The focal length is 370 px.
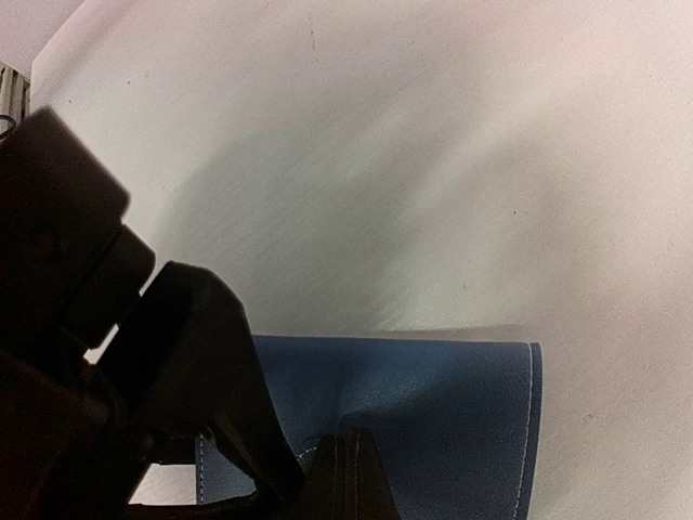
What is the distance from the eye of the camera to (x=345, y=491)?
68mm

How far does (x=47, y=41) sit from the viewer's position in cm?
20.2

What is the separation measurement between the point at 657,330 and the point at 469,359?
0.053 metres

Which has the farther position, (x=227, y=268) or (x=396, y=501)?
(x=227, y=268)

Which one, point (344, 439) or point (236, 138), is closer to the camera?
point (344, 439)

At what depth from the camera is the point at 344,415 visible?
93 millimetres

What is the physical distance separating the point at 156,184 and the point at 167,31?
0.085m

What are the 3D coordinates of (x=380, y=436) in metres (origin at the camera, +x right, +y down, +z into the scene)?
(0.011, 0.045, 0.088)

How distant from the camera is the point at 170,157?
0.126m

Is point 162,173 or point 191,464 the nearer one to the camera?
point 191,464

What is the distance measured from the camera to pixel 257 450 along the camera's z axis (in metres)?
0.062

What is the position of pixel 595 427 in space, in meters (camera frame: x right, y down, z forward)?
(0.065, 0.043, 0.073)

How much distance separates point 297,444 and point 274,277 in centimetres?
4.9

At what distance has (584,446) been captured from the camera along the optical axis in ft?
0.239

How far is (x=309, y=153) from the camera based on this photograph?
0.109m

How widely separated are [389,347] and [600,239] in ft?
0.209

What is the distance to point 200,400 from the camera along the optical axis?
4.8 centimetres
